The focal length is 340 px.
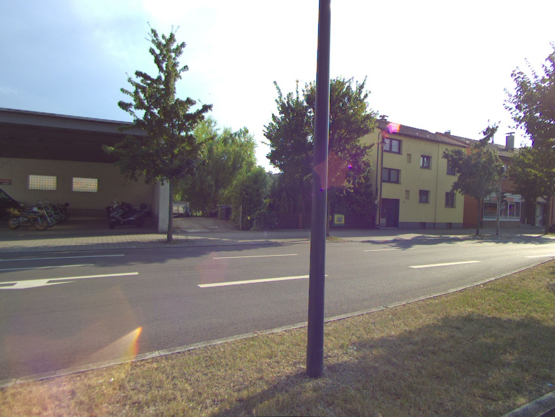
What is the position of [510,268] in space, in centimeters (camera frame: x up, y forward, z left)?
(-142, 824, -577)

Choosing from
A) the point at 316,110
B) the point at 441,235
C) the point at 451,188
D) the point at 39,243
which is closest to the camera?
the point at 316,110

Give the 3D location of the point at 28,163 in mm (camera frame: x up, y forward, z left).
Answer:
(3820, 31175, 22040)

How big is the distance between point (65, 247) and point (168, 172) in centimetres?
443

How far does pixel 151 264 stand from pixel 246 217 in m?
14.6

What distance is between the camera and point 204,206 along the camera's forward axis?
30852 mm

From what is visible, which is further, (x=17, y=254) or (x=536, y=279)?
(x=17, y=254)

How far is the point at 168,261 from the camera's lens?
927 cm

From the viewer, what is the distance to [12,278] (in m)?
6.87

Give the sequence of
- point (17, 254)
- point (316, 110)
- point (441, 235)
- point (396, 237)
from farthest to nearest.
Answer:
point (441, 235) > point (396, 237) > point (17, 254) > point (316, 110)

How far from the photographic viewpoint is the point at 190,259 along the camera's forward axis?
9.78 m

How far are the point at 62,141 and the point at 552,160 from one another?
82.1 feet

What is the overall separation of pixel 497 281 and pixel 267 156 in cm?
1190

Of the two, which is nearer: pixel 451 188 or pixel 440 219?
pixel 451 188

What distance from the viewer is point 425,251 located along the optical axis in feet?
40.5

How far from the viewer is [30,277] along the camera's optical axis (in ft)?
23.1

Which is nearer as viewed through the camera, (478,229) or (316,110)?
(316,110)

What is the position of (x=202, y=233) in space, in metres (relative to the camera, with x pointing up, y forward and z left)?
(-1.18, 17.02, 3.70)

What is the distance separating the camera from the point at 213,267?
8403mm

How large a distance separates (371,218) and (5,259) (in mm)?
21610

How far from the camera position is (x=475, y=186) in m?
23.5

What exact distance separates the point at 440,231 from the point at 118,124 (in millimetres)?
20651

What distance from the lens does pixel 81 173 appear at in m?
32.8
